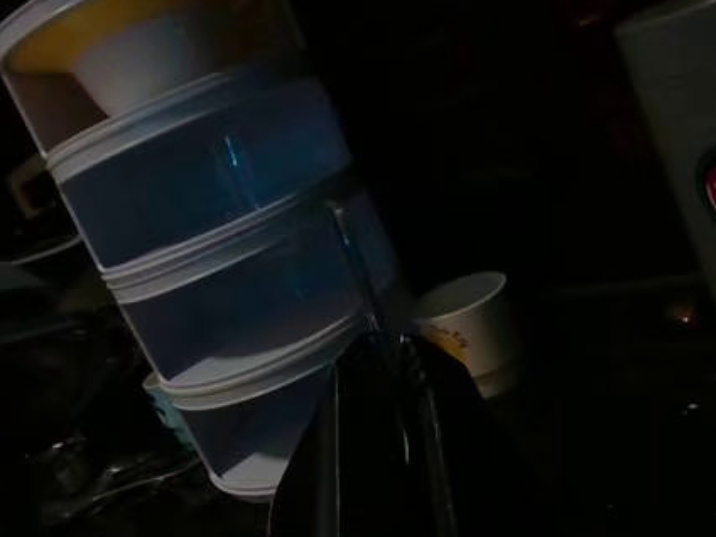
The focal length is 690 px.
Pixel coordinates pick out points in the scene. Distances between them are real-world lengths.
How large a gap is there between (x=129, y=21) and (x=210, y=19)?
0.057m

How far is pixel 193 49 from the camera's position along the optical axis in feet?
1.567

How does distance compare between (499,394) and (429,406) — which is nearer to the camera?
(429,406)

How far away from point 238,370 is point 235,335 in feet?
0.090

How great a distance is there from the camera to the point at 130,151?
1.579 ft

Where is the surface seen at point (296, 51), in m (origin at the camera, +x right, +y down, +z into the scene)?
(-0.049, -0.172, 0.524)

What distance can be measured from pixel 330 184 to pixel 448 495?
46.8 cm

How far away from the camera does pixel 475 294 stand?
56.9cm

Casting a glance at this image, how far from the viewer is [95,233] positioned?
1.647 feet

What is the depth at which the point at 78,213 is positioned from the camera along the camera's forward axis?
497 mm

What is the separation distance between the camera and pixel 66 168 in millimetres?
485

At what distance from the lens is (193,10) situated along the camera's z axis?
47.1cm

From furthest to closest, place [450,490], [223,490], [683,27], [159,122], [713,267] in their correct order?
[223,490]
[159,122]
[713,267]
[683,27]
[450,490]

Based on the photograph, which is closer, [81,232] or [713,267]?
[713,267]

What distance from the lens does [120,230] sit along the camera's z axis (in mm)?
502

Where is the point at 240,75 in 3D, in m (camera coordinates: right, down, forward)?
(-0.086, -0.142, 0.485)

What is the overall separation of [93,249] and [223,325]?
113 millimetres

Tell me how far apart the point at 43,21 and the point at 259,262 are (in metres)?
0.224

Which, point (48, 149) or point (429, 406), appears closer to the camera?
point (429, 406)

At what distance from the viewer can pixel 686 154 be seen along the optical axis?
0.308 m

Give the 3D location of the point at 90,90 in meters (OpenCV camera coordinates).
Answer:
(-0.200, -0.134, 0.491)

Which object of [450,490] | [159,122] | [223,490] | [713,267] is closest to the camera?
[450,490]

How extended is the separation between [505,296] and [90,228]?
323mm
